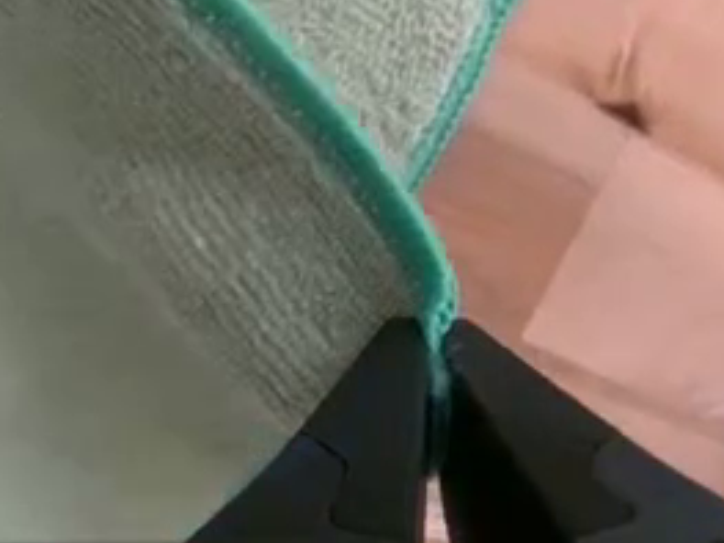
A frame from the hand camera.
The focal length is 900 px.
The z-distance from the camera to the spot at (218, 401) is 14.8 cm.
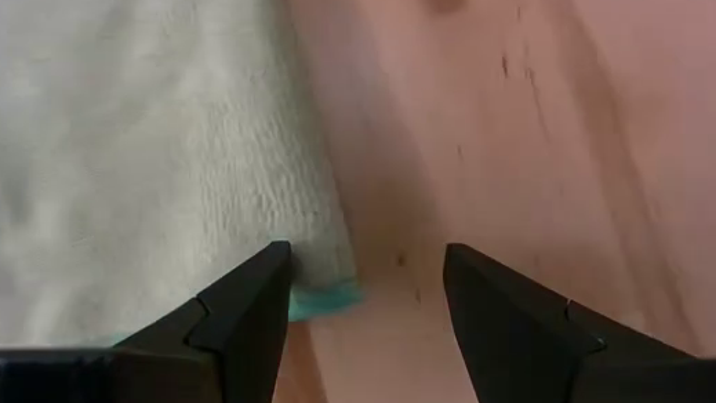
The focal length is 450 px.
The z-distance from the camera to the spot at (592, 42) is 11.7 cm.
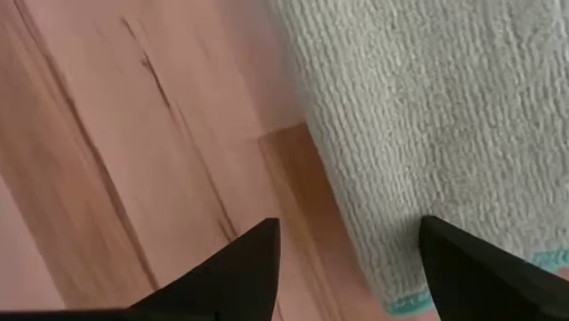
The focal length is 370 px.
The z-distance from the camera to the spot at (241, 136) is 11.9 cm.
